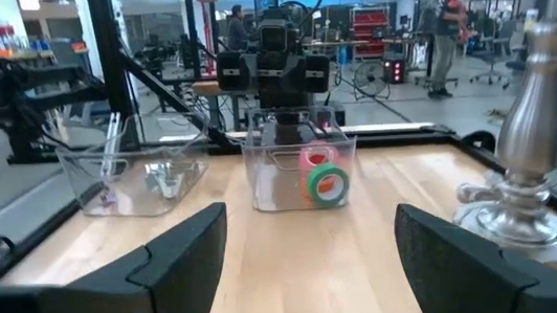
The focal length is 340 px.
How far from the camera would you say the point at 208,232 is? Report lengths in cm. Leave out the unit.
8.5
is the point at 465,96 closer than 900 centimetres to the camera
yes
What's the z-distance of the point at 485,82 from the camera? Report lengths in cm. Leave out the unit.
521.0
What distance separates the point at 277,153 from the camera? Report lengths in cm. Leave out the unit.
47.3
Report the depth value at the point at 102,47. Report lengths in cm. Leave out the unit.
69.0
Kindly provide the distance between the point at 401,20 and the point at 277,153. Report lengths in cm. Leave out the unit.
488.8
